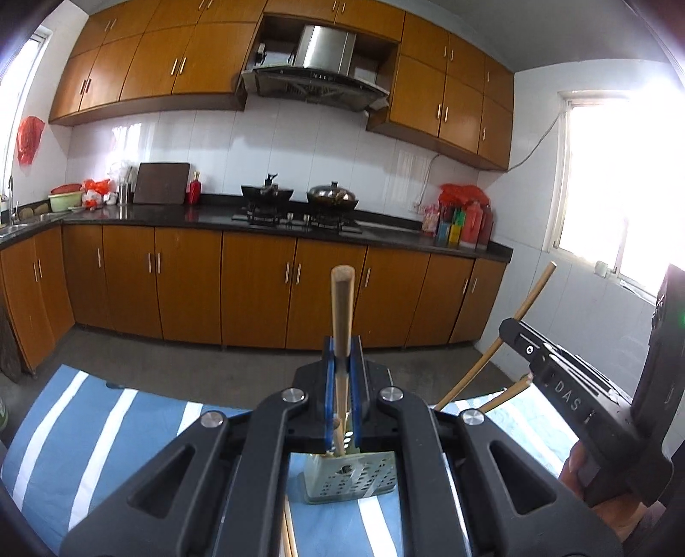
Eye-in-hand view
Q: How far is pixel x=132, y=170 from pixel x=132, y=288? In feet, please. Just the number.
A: 3.0
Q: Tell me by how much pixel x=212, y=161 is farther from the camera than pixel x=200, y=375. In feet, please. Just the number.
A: 1.1
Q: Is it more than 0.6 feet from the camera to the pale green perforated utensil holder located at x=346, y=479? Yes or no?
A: Yes.
